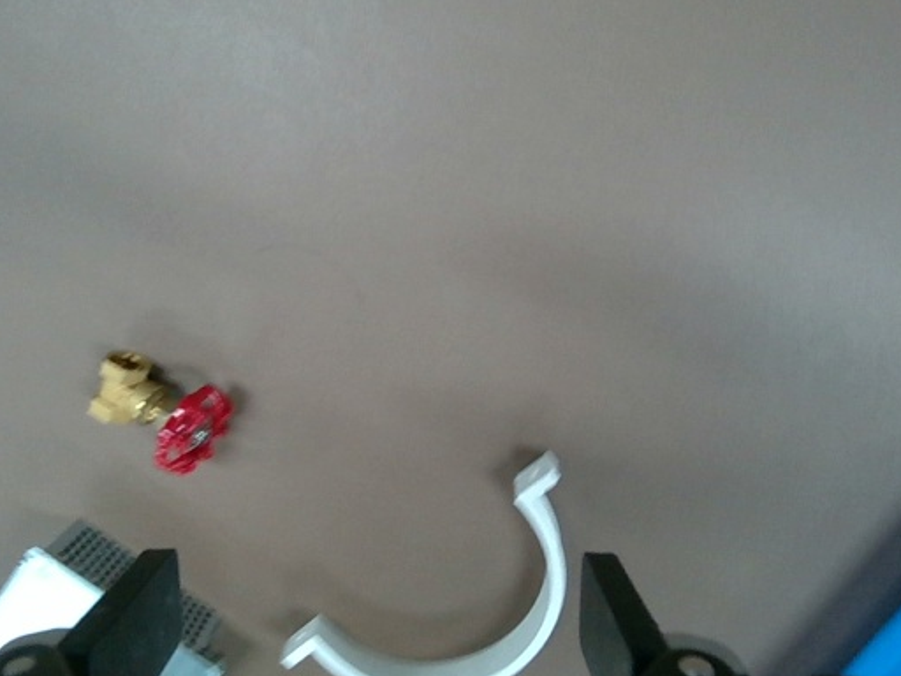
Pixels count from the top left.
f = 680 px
Splitting the photo down the middle, which half would be safe to throw away if the red valve is needed, right or left? right
In normalised coordinates running from -1 at the left edge to +1 at the right edge, is the red valve's horizontal coordinate negative or positive? negative
In a left-right mirrored copy of this photo, which side shows the brass fitting, right or left? right
